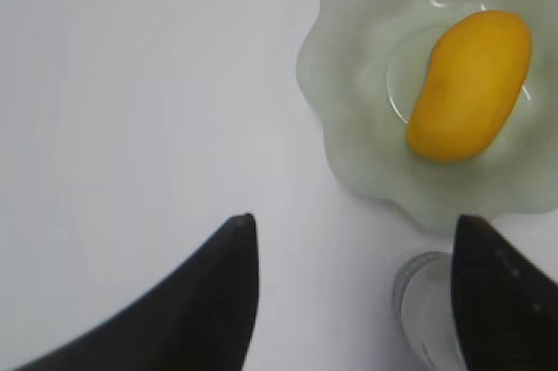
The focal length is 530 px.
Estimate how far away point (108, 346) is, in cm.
7.0
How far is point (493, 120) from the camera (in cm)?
33.4
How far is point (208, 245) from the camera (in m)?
0.10
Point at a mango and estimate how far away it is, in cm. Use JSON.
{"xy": [478, 67], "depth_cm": 33.9}
